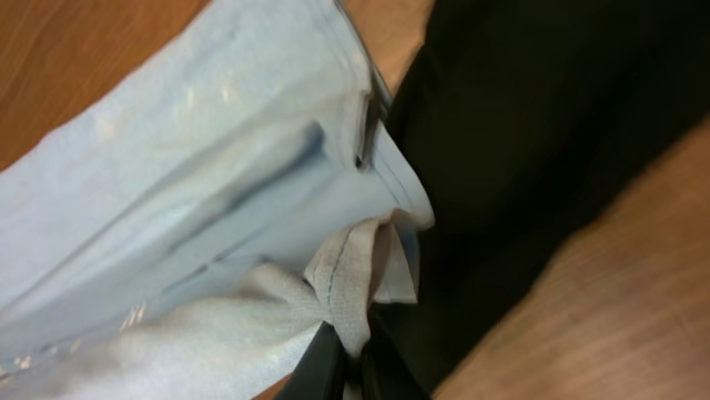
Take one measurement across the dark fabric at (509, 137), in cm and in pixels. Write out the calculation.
Physical size ≈ 12.3 cm
Endpoints: (420, 49), (592, 219)
Size in pixels = √((592 − 420)² + (219 − 49)²) = 242 px
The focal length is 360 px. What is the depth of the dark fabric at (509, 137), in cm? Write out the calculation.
Depth = focal length × physical size / size in pixels = 360 × 12.3 / 242 = 18.3 cm
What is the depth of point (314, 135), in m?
0.218
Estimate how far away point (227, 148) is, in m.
0.245
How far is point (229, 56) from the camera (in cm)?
23.9
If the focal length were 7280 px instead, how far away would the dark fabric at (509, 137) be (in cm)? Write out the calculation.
Depth = focal length × physical size / size in pixels = 7280 × 12.3 / 242 = 370.0 cm
